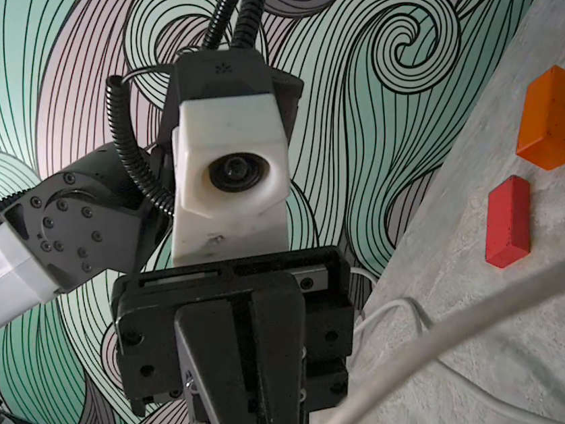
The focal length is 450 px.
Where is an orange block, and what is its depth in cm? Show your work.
Pixel: (549, 142)
Edge pixels: (546, 169), (559, 67)
Span in pixels = sqrt((559 - 546)^2 + (169 - 67)^2) = 103 px
True span: about 6.7 cm
Depth = focal length * true span / span in pixels = 450 * 6.7 / 103 = 29.3 cm
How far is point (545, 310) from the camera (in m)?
0.269
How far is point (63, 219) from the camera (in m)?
0.258
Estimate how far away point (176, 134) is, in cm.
15.7
